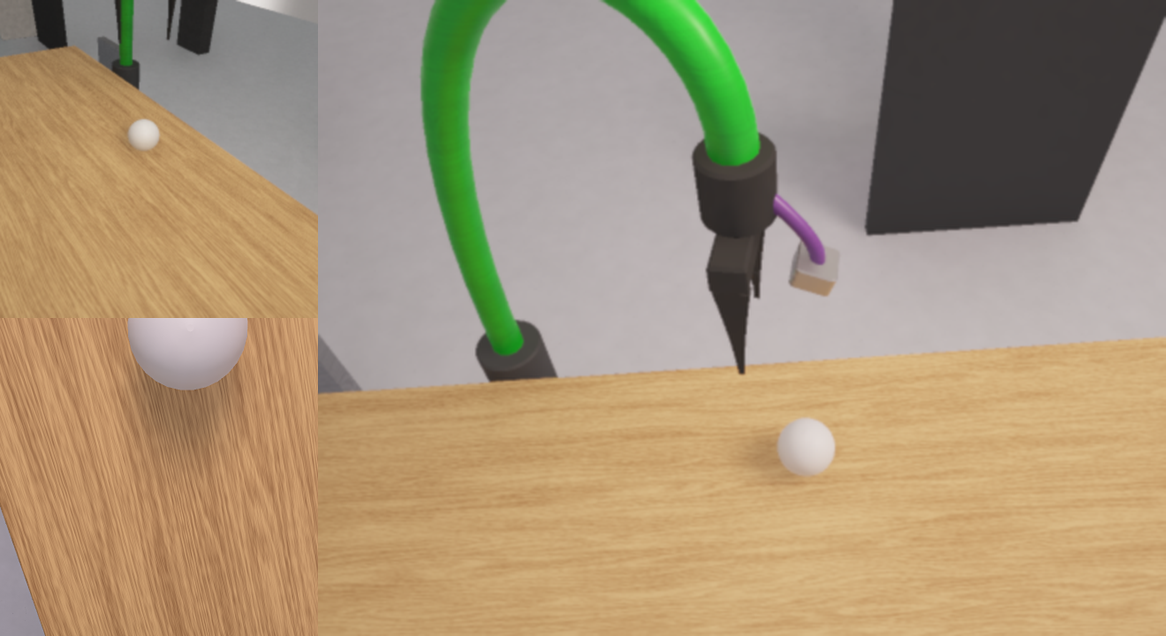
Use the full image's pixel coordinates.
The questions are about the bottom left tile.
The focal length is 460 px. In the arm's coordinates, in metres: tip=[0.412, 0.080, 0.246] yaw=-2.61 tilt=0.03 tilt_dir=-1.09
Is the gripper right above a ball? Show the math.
Ball: pixel (187, 349)
Where the gripper would land: (152, 432)
Error right in the picture ~ 0.020 m
Error up in the picture ~ 0.054 m
Picture right, in the arm's axes = (cos(yaw), sin(yaw)) = (cos(-2.61), sin(-2.61)) = (-0.862, -0.507)
Picture up, in the arm's axes = (-sin(yaw), cos(yaw)) = (0.507, -0.862)
Move = error right * picture right + error up * picture up = 0.020 * (-0.862, -0.507) + 0.054 * (0.507, -0.862) = (0.010, -0.057) m
Goal = tip + move = (0.412, 0.080) + (0.010, -0.057) = (0.422, 0.023) m
Distance to move = sqrt(0.010**2 + (-0.057)**2) = 0.058 m
Lined up (within 0.02 m)? 0.058 >= 0.02, so no
